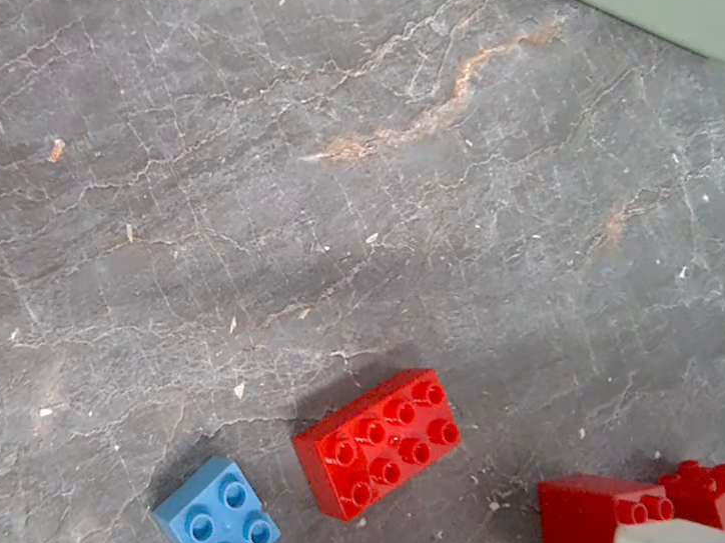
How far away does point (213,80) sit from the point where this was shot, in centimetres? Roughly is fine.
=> 27
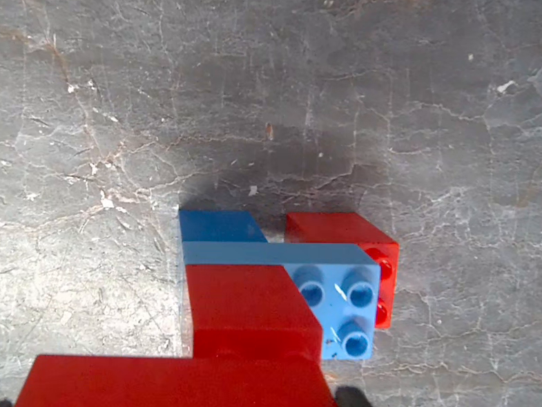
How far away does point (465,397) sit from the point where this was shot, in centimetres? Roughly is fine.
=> 26
